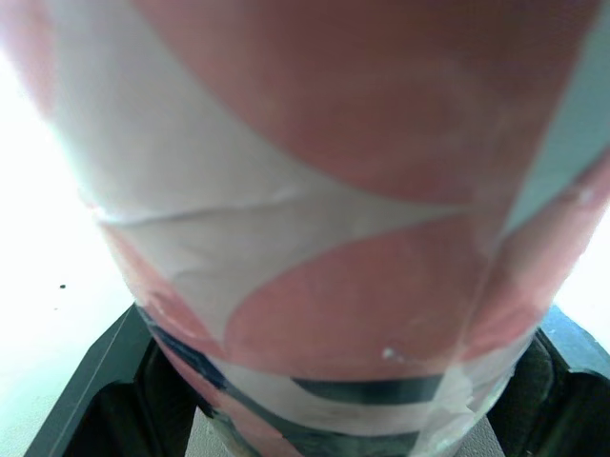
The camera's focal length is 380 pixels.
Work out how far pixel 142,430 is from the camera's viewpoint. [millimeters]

65

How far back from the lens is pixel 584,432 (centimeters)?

6.1

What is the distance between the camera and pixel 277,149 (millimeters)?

46

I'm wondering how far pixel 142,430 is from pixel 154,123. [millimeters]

53

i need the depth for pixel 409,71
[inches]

1.7

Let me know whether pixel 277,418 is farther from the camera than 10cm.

No.

